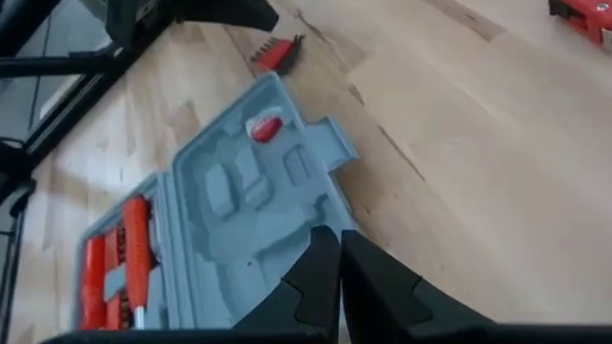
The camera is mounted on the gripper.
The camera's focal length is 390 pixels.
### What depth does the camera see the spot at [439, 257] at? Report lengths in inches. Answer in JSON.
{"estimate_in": 7.7}

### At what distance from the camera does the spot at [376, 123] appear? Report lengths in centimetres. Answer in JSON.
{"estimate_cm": 25.8}

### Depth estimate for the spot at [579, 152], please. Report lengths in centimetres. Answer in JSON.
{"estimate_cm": 18.0}

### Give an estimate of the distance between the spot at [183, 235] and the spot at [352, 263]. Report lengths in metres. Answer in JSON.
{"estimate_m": 0.224}

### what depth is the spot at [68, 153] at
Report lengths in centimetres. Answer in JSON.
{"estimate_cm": 54.9}

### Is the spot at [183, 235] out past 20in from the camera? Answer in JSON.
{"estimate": false}

